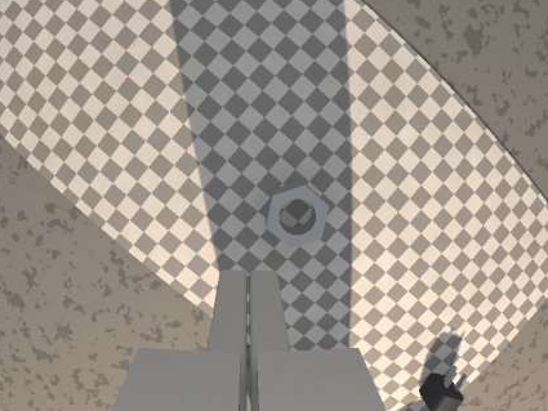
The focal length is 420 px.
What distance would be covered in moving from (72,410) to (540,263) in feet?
1.467

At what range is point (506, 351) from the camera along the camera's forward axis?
344 millimetres

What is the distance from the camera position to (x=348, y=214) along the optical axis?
0.992 ft

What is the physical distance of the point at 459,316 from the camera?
1.075ft

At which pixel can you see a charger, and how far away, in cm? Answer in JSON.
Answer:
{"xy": [442, 393], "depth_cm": 30.5}

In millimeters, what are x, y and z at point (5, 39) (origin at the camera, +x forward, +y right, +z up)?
(260, -206, 125)

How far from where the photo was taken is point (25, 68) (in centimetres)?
26.6

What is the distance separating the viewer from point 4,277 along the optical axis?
0.303 meters

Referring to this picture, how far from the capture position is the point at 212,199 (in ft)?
0.967

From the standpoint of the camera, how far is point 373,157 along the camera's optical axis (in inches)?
11.60

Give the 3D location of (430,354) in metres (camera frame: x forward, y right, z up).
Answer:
(0.334, 0.135, -0.131)

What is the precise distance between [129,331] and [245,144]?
0.177 metres

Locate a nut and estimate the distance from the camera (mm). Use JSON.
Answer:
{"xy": [304, 229], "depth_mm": 289}

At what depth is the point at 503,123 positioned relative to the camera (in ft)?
0.974
